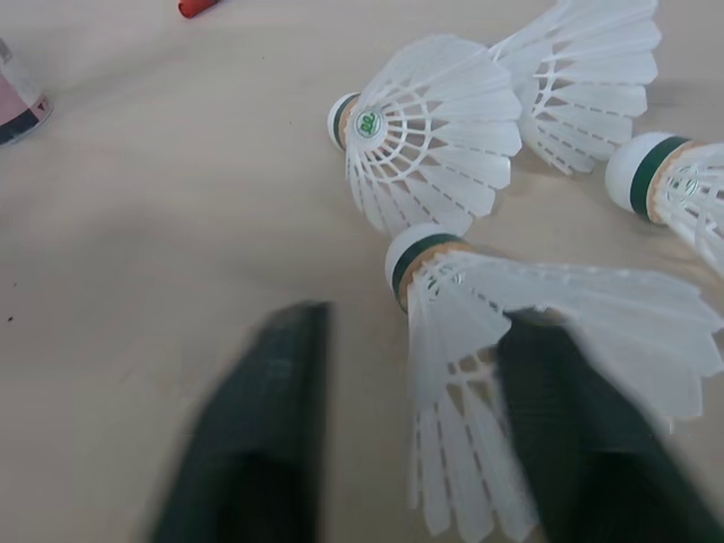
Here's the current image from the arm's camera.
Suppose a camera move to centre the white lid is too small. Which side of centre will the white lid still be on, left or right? right
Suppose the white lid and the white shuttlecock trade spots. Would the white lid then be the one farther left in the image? yes
